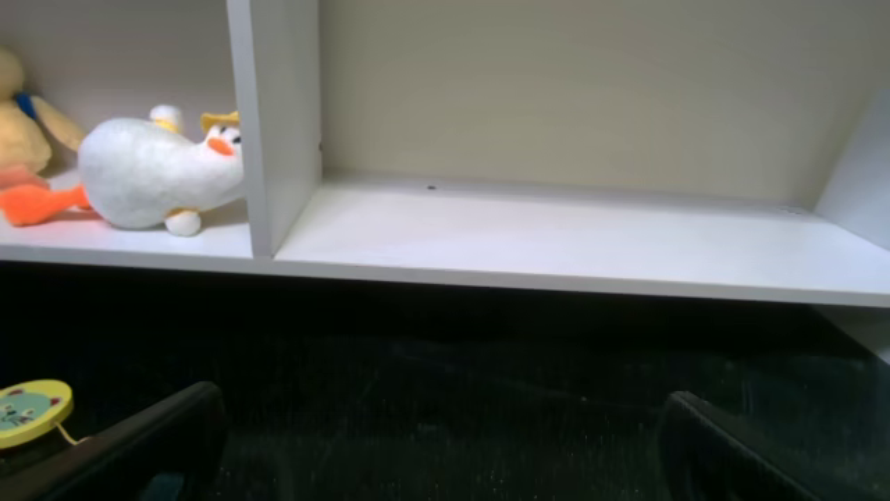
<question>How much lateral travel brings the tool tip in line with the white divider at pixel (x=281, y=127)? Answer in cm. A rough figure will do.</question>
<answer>left 12 cm</answer>
